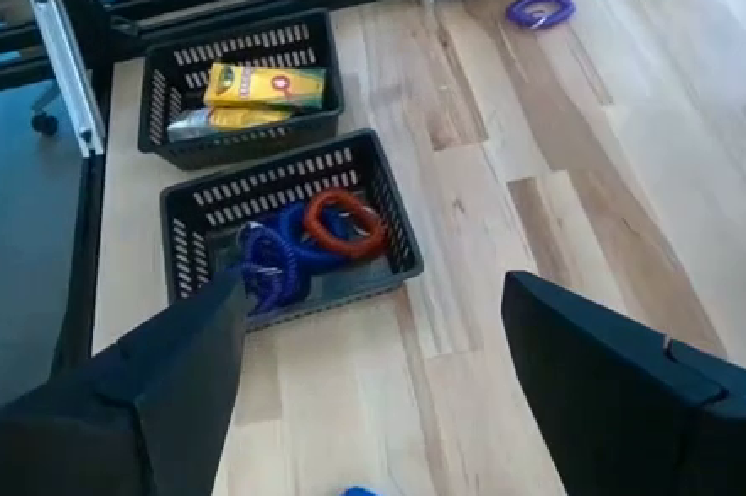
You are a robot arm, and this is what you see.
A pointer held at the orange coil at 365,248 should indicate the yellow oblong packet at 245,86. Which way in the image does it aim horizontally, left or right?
left
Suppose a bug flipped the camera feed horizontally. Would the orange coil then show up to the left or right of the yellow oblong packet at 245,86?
left
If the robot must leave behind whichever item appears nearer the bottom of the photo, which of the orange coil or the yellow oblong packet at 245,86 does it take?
the yellow oblong packet
